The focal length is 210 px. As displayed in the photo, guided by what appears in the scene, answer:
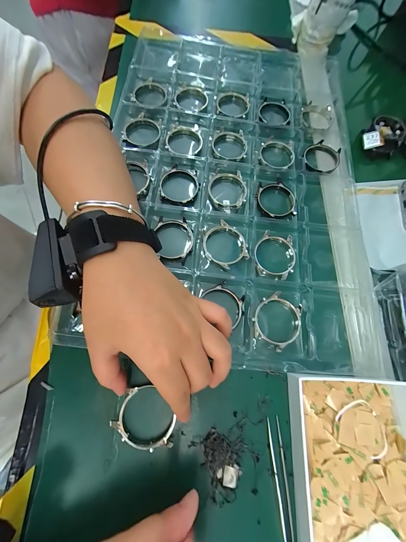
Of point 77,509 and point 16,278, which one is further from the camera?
point 16,278

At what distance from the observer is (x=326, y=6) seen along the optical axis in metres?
0.301

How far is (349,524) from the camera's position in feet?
0.541

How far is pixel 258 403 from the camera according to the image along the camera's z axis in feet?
0.638

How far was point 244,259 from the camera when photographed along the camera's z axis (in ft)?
0.768

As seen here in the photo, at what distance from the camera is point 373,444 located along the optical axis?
0.179m

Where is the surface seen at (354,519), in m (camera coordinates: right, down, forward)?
(0.119, 0.196, 0.166)

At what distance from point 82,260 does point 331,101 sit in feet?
1.302

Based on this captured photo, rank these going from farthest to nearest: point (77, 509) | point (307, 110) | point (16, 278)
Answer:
point (307, 110) → point (16, 278) → point (77, 509)

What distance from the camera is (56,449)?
0.174 meters

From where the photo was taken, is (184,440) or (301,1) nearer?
(184,440)

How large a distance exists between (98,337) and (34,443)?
0.393ft

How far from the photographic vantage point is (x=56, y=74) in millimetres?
189

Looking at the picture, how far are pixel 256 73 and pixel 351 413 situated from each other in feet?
1.447

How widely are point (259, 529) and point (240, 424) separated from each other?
7.2 cm

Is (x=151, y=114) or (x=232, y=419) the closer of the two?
(x=232, y=419)

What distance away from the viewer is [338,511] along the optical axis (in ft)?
0.540

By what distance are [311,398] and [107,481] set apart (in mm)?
186

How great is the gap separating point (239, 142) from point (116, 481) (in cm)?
38.3

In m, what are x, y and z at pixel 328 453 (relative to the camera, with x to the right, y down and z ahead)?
(0.106, 0.153, 0.176)

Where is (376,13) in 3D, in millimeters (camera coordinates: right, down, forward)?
(354, -526, 429)

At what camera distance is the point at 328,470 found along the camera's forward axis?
0.561ft

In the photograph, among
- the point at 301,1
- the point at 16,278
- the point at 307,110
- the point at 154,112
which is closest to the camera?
the point at 16,278
